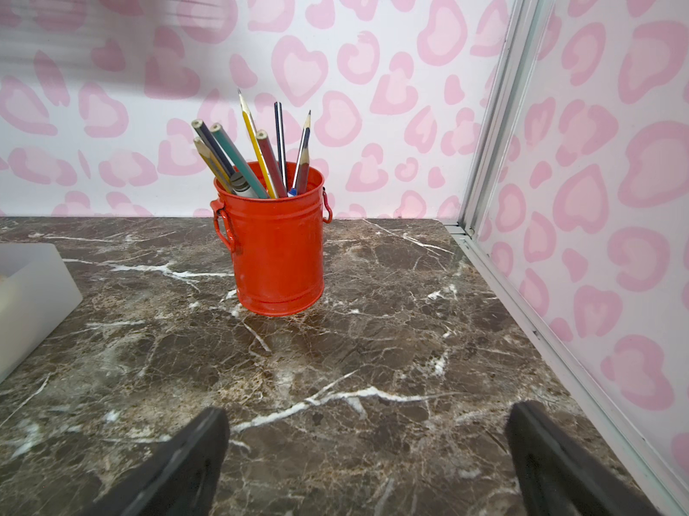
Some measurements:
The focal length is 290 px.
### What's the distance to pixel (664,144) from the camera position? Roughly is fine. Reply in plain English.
Pixel (664,144) lies at roughly 24 centimetres from the camera.

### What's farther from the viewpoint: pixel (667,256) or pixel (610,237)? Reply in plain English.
Out of pixel (667,256) and pixel (610,237), the one further from the camera is pixel (610,237).

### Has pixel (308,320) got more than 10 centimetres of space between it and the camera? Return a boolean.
True

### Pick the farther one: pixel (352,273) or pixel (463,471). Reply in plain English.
Checking pixel (352,273) against pixel (463,471), the farther from the camera turns out to be pixel (352,273).

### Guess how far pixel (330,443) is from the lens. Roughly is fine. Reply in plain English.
Pixel (330,443) sits 20 centimetres from the camera.

